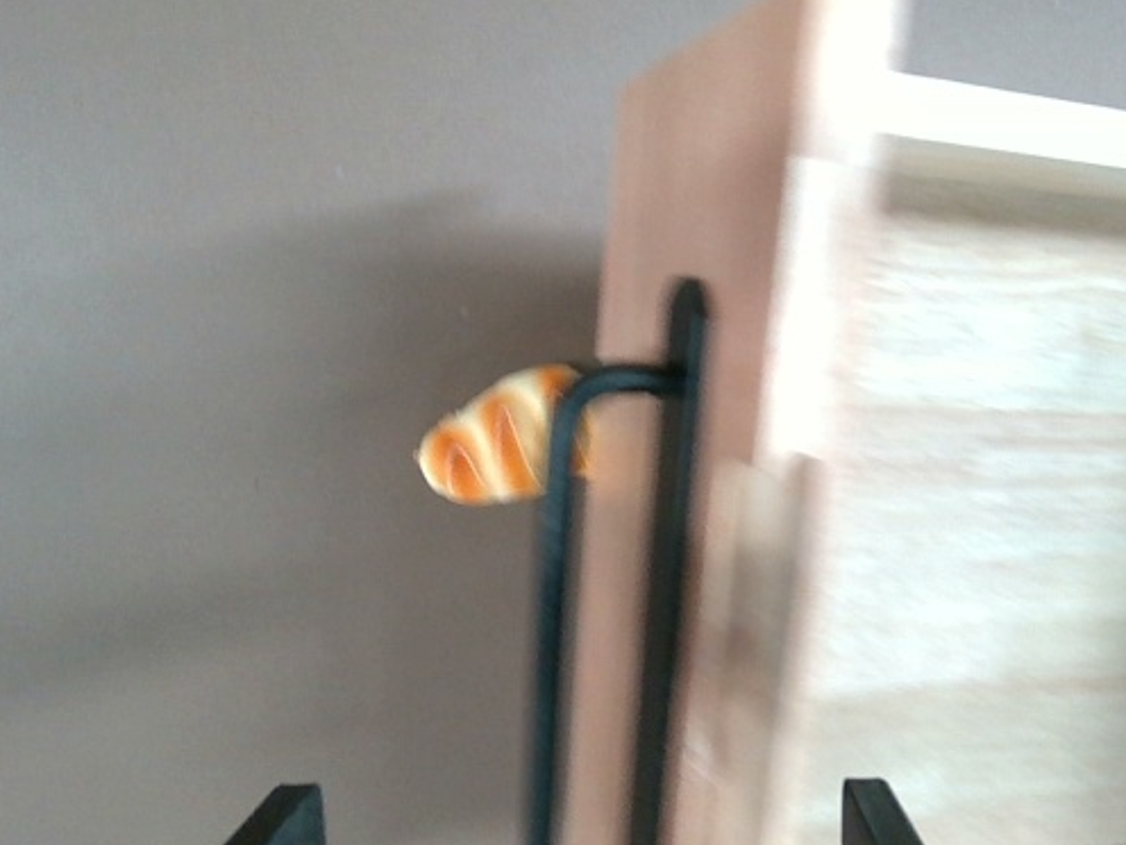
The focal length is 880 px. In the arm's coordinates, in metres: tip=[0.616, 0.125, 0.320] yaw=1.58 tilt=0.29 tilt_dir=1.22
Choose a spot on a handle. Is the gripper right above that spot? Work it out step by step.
Handle: pixel (552, 641)
Where the gripper would land: (452, 426)
Gap right in the image ≈ 0.007 m
Gap up in the image ≈ -0.008 m
Image right, in the arm's axes = (cos(yaw), sin(yaw)) = (cos(1.58), sin(1.58)) = (-0.009, 1.000)
Image up, in the arm's axes = (-sin(yaw), cos(yaw)) = (-1.000, -0.009)
Move = gap right × image right + gap up × image up = 0.007 × (-0.009, 1.000) + (-0.008) × (-1.000, -0.009) = (0.008, 0.007) m
New position = tip + move = (0.616, 0.125) + (0.008, 0.007) = (0.624, 0.132) m
Distance to move = √(0.008² + 0.007²) = 0.011 m
Lined up (within 0.02 m)? 0.011 < 0.02, so yes
